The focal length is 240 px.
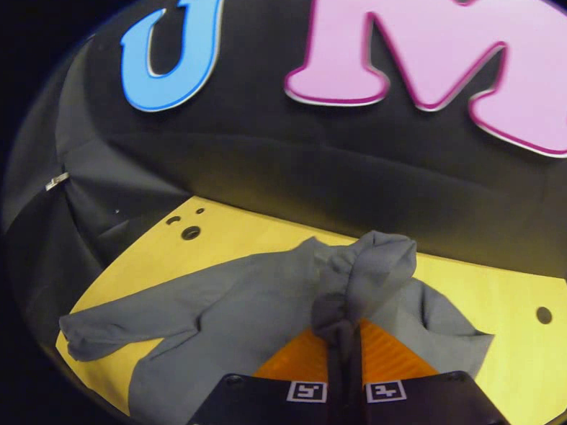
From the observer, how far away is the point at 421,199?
0.984 ft

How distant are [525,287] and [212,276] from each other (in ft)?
2.092

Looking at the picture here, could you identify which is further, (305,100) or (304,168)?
(304,168)

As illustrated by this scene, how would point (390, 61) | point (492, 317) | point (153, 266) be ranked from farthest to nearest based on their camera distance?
point (153, 266), point (492, 317), point (390, 61)

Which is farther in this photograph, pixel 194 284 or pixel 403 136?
pixel 194 284

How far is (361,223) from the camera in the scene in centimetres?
40.7

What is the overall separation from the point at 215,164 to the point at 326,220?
25.3 cm

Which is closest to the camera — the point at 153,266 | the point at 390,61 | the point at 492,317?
the point at 390,61

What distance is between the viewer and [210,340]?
27.9 centimetres

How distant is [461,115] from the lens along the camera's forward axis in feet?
0.575

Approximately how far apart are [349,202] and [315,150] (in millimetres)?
122

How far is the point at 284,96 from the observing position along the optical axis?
0.852ft

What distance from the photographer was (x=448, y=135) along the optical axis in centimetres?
20.4

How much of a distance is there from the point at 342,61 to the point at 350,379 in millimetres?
291

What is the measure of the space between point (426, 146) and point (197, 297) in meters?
0.431

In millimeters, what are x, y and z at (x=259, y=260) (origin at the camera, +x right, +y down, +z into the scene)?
(-47, 98, 414)

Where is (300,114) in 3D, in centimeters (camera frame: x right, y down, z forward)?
(1.6, -14.3, 27.4)

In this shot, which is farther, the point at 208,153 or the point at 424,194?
the point at 208,153

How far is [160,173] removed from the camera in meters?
0.501

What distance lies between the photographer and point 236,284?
37.5 cm

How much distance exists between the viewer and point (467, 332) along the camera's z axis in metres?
0.218

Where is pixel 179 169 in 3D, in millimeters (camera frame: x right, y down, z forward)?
(-242, -108, 479)

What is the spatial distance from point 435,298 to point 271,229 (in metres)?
0.357
